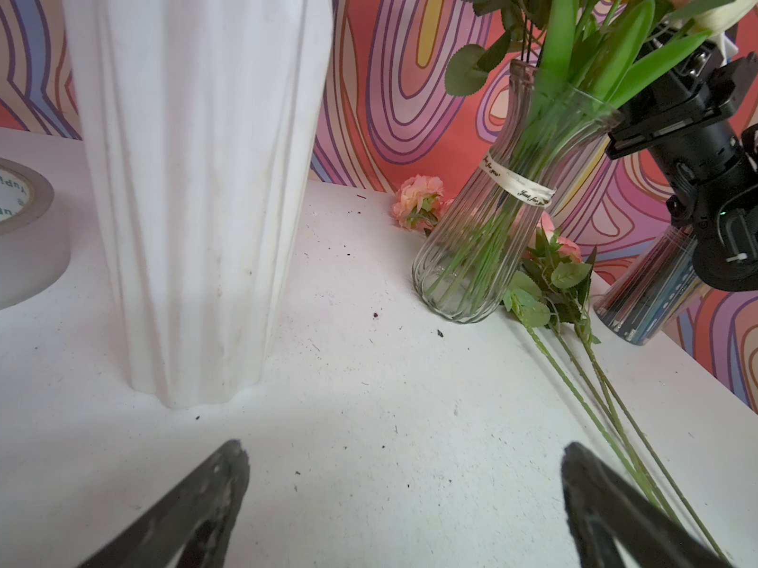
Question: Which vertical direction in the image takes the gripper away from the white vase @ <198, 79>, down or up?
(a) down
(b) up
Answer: (a)

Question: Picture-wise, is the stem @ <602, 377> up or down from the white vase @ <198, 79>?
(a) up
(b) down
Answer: (b)

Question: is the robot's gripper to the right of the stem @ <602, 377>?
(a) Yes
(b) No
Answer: (b)

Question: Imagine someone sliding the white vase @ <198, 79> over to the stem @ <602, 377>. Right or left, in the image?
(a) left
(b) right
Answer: (b)

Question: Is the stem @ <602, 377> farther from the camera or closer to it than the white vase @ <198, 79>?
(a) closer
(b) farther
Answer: (b)

